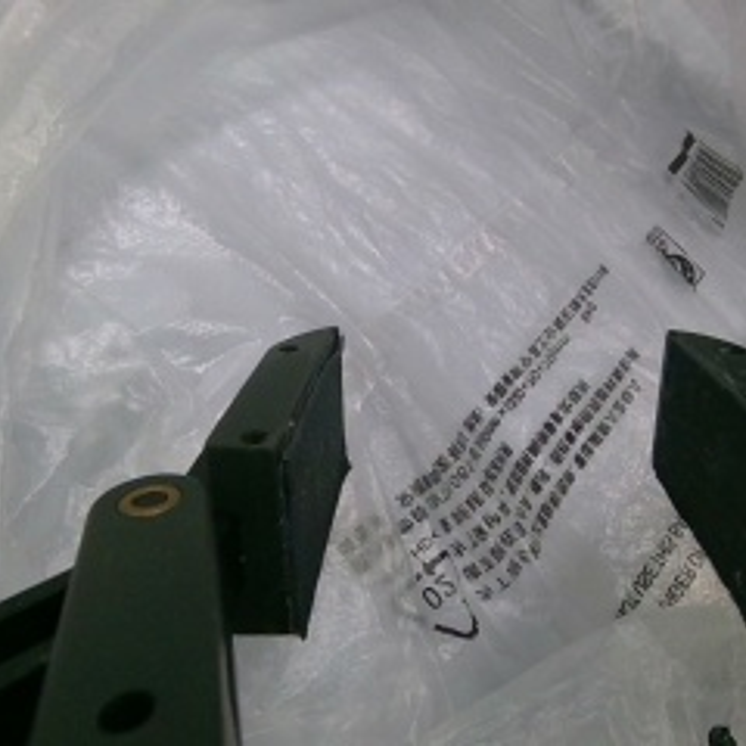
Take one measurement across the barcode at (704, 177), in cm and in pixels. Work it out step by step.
True size: about 2.2 cm
Edges: (678, 157), (729, 197)
Apparent size = sqrt((729 - 678)^2 + (197 - 157)^2) = 65 px
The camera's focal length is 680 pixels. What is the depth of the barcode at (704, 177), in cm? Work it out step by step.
Distance from the camera = focal length * true size / apparent size = 680 * 2.2 / 65 = 23.0 cm
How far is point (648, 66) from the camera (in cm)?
24.2
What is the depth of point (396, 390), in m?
0.144
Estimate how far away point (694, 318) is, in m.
0.193
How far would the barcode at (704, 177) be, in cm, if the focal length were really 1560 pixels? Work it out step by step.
Distance from the camera = focal length * true size / apparent size = 1560 * 2.2 / 65 = 52.8 cm
